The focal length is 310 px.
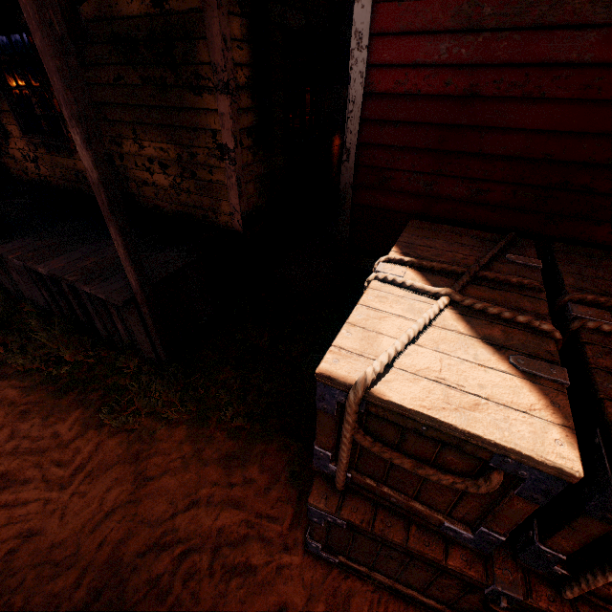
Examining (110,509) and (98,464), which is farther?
(98,464)

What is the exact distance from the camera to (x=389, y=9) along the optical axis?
2.56 m

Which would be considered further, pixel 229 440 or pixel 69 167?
pixel 69 167

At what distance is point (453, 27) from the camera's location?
244 cm

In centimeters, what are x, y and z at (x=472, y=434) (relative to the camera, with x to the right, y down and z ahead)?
(61, 47, 112)

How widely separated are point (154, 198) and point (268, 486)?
4.52 m

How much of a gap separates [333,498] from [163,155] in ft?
15.4

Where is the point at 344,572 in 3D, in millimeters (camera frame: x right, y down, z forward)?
(276, 1900, 2184)

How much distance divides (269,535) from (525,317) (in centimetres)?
235

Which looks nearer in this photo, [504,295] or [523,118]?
[504,295]

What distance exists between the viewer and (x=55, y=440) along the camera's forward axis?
2.96 metres

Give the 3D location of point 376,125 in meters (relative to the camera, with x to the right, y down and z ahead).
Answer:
(0.70, -1.81, 3.07)

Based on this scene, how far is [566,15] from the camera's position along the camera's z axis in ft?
7.09

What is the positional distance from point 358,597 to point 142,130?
18.5 feet

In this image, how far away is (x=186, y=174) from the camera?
14.3 ft

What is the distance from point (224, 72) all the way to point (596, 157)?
3.62m

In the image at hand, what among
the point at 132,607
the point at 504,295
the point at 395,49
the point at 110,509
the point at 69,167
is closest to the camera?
the point at 504,295

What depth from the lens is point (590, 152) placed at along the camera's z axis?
8.11 ft

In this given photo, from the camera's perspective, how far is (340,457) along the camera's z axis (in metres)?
1.54

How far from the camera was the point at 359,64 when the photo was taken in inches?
112

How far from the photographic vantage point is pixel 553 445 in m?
1.08

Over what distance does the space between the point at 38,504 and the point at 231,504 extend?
1571 mm

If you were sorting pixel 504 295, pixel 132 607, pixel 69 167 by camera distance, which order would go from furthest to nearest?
1. pixel 69 167
2. pixel 132 607
3. pixel 504 295
